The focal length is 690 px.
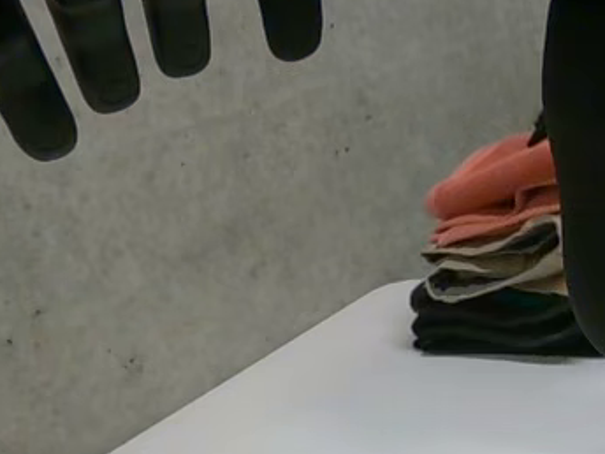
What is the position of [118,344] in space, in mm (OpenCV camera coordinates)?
(-199, 127, 740)

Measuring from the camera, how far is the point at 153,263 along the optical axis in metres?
0.779

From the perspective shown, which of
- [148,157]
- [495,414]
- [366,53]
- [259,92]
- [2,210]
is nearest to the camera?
[495,414]

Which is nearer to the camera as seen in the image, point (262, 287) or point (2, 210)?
point (2, 210)

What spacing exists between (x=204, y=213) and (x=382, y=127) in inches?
14.53

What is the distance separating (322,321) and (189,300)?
0.733 feet

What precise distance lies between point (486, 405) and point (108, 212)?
0.435 meters

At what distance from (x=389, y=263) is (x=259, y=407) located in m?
0.415

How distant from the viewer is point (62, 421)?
2.259 ft

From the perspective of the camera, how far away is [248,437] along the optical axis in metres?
0.646

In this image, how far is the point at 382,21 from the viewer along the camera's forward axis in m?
1.098

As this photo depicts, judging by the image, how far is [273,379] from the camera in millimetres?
780

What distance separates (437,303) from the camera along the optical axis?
26.77 inches

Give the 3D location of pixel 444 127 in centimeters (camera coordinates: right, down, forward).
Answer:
(24.2, -16.9, 119.3)

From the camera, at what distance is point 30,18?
2.314 ft

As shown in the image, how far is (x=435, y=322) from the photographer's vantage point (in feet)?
2.263

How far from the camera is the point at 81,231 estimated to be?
72.2 cm

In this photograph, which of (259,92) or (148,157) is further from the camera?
(259,92)

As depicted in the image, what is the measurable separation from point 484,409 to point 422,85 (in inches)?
27.94

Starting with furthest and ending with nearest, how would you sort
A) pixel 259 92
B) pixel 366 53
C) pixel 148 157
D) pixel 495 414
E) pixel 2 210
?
pixel 366 53, pixel 259 92, pixel 148 157, pixel 2 210, pixel 495 414

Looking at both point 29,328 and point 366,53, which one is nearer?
point 29,328

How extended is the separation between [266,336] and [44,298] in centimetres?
29.6

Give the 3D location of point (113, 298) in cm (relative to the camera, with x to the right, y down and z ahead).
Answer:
(-20.4, 7.7, 74.0)
